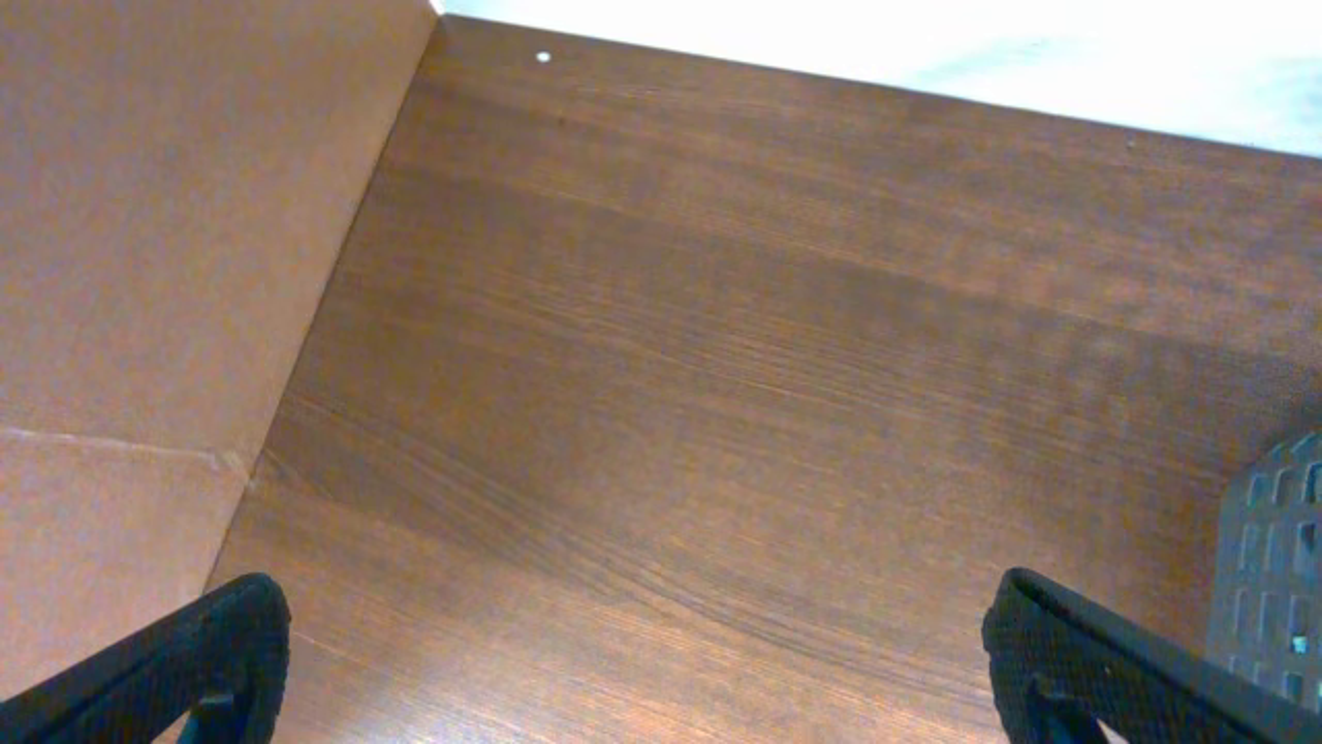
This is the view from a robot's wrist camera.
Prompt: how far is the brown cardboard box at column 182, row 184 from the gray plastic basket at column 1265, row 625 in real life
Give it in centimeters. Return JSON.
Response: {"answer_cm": 65.3}

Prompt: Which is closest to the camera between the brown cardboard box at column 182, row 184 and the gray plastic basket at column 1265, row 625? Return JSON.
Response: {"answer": "gray plastic basket"}

